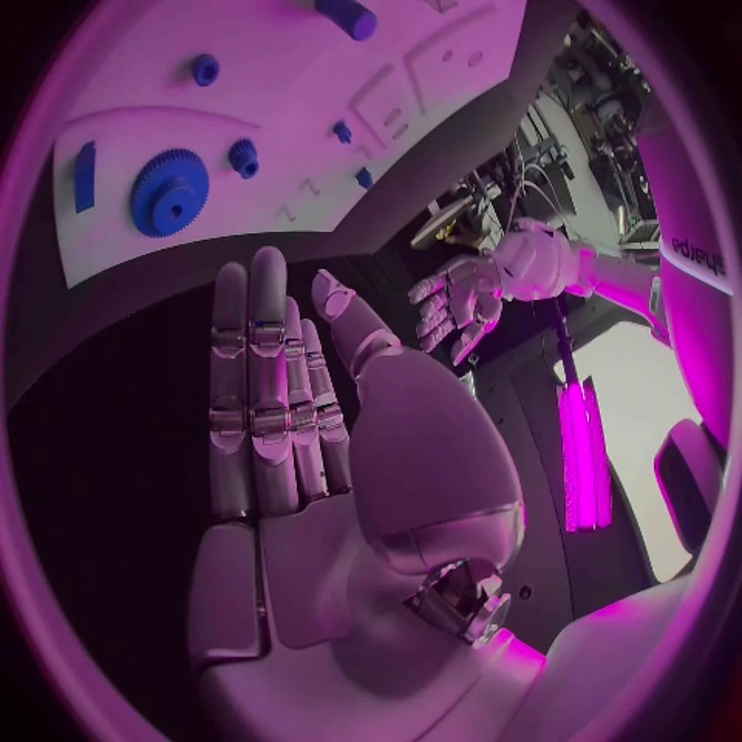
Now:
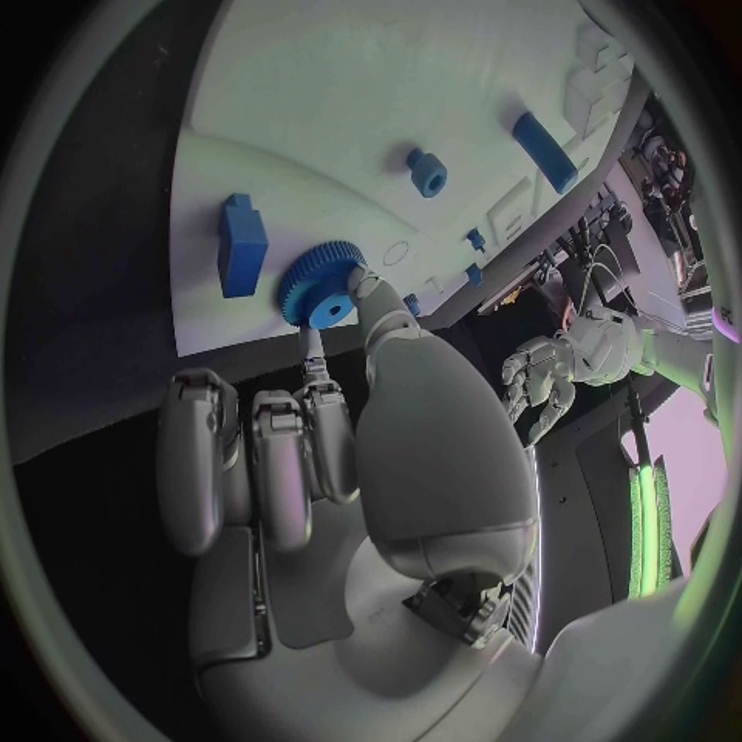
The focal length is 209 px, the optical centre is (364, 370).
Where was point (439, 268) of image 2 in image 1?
[312, 169]
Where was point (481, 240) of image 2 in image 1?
[345, 131]
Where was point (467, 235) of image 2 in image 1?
[333, 129]
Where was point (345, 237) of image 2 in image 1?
[177, 144]
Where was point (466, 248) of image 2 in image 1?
[338, 145]
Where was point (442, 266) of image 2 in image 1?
[315, 167]
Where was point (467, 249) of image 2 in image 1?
[342, 148]
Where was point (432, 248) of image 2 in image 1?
[287, 144]
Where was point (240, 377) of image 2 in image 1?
[132, 309]
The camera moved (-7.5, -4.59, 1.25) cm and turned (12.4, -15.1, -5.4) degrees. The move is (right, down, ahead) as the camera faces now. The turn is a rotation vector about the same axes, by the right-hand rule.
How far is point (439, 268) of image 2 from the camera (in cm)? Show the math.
Same point in image 1: (312, 169)
Lens distortion: too large to triangulate
Depth by eye ≈ 22.5 cm
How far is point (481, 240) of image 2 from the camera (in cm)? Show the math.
Same point in image 1: (345, 131)
Lens distortion: too large to triangulate
Depth by eye ≈ 17.7 cm
